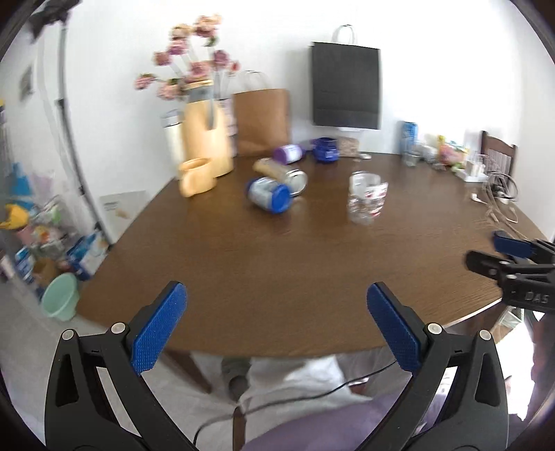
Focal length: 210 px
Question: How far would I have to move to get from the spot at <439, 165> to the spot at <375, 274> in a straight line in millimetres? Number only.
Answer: 724

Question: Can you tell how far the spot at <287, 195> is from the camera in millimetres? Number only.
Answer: 441

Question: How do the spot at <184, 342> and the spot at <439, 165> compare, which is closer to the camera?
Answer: spot at <184, 342>

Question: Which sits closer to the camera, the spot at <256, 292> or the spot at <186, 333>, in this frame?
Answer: spot at <186, 333>

